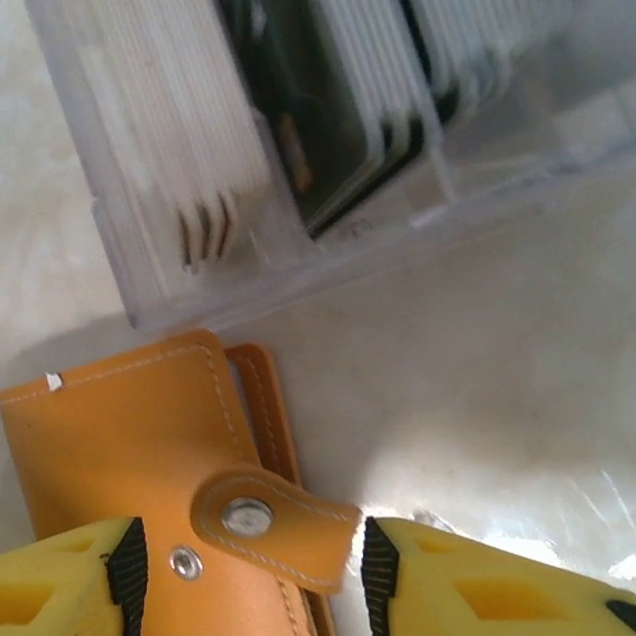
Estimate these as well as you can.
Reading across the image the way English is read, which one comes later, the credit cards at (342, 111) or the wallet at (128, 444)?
The credit cards.
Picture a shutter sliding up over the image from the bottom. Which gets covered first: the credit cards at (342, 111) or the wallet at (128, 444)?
The wallet.
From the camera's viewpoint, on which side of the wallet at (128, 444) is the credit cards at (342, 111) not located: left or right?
Left.
